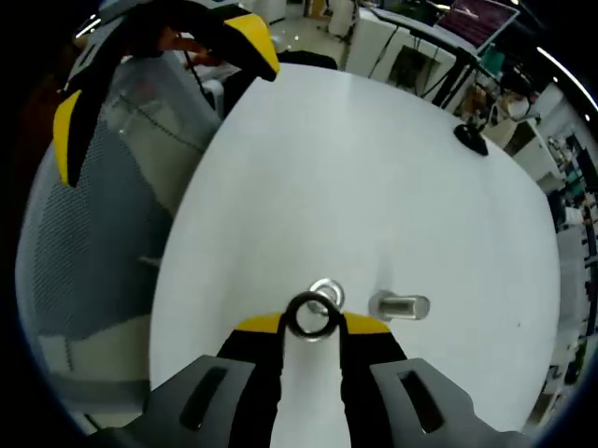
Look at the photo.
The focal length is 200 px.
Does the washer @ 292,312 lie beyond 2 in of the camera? yep
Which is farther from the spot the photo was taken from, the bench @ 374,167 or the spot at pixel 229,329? bench @ 374,167
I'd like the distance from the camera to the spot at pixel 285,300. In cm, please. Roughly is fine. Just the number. 17
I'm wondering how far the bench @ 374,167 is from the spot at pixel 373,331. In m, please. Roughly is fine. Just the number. 0.21
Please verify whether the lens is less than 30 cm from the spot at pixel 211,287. yep
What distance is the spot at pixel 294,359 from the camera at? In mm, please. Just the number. 155
